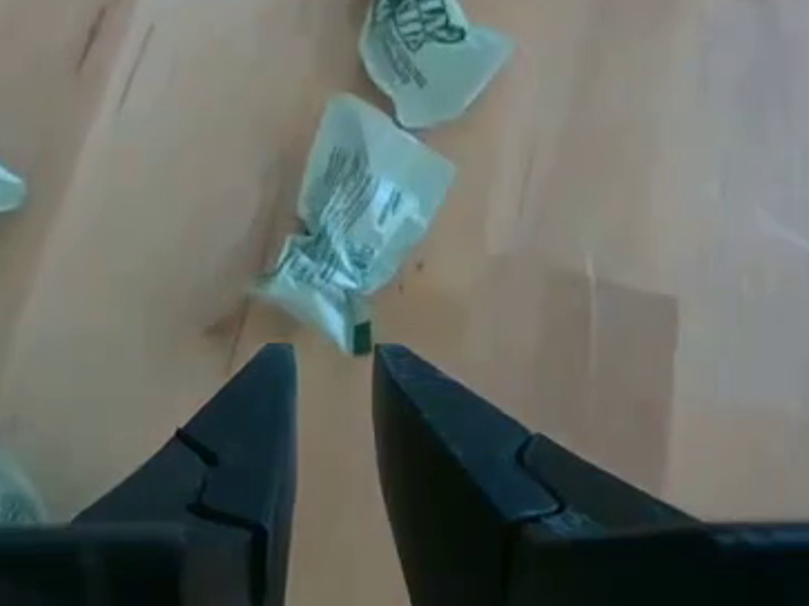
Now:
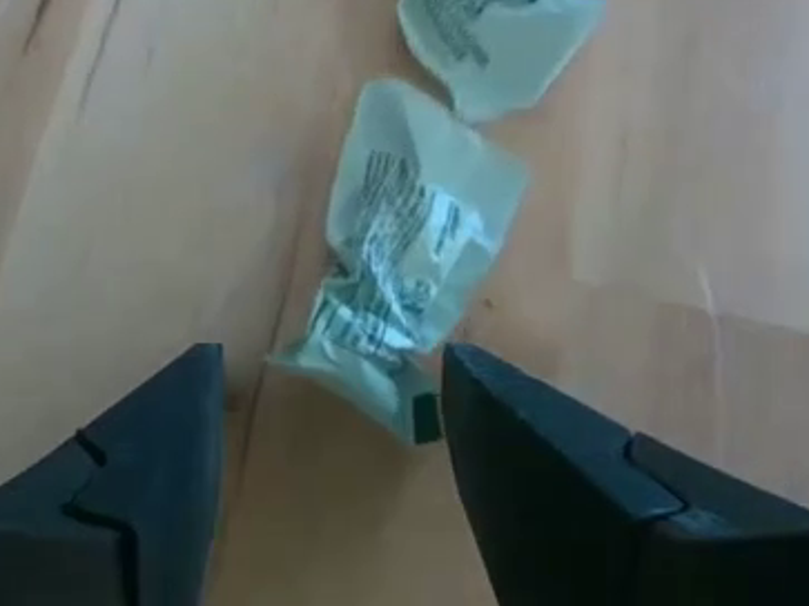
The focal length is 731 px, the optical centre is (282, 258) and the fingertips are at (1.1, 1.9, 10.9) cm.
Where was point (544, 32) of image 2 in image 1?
[469, 63]
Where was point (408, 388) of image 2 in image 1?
[350, 318]
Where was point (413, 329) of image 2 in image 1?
[357, 277]
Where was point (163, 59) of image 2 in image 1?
[183, 76]
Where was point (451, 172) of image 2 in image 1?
[393, 166]
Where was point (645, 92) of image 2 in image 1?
[549, 110]
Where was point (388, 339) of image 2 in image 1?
[336, 279]
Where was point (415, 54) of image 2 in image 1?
[371, 77]
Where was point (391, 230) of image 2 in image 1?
[344, 205]
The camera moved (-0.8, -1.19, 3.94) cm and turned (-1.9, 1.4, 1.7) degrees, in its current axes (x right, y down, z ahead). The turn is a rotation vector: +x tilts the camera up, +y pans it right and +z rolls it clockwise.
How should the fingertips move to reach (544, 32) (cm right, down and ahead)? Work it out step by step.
Same point in image 1: (469, 63)
Lens distortion: small
Without the rotation = (469, 63) rotated by (1.9, -1.4, -1.7) degrees = (446, 33)
Disparity in x = 446 − 544 = -98 px
Pixels from centre = 446 − 282 = 164 px
Depth = (focal length × move right − pixels from centre × move ahead) ÷ disparity = (731 × (-0.8) − 164 × 3.94) ÷ (-98) = (-584.8 − 646.16) ÷ (-98) = -1230.96 ÷ (-98) = 12.6 cm
Right of the camera = (x − centre x) × depth ÷ focal length = (544 − 282) × 12.6 ÷ 731 = 4.5 cm
Down from the camera = (y − centre y) × depth ÷ focal length = (32 − 258) × 12.6 ÷ 731 = -3.9 cm
From the fingertips = (right, down, depth) − fingertips = (4.5, -3.9, 12.6) − (1.1, 1.9, 10.9) = (3.4, -5.8, 1.7) cm
Between the fingers? no
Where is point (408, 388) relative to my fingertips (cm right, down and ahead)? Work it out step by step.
Same point in image 1: (350, 318)
Lens distortion: small
Without the rotation = (350, 318) rotated by (1.9, -1.4, -1.7) degrees = (333, 292)
Disparity in y = 292 − 388 = -96 px
Pixels from centre = 292 − 258 = 34 px
Depth = (focal length × move down − pixels from centre × move ahead) ÷ disparity = (731 × (-1.19) − 34 × 3.94) ÷ (-96) = (-869.89 − 133.96) ÷ (-96) = -1003.85 ÷ (-96) = 10.5 cm
Right of the camera = (x − centre x) × depth ÷ focal length = (408 − 282) × 10.5 ÷ 731 = 1.8 cm
Down from the camera = (y − centre y) × depth ÷ focal length = (388 − 258) × 10.5 ÷ 731 = 1.9 cm
From the fingertips = (right, down, depth) − fingertips = (1.8, 1.9, 10.5) − (1.1, 1.9, 10.9) = (0.7, 0.0, -0.4) cm
Between the fingers? yes
